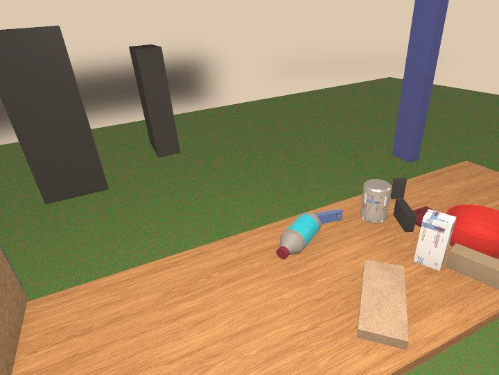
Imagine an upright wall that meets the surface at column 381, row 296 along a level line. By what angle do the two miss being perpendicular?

Approximately 0 degrees.

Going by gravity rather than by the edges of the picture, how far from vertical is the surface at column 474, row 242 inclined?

Approximately 5 degrees.

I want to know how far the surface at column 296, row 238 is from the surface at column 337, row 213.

Approximately 21 cm.

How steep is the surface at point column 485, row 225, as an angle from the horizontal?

Approximately 72 degrees.

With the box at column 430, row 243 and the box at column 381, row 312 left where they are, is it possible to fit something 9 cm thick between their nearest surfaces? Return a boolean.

False

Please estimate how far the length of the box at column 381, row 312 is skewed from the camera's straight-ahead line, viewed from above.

Approximately 23 degrees.

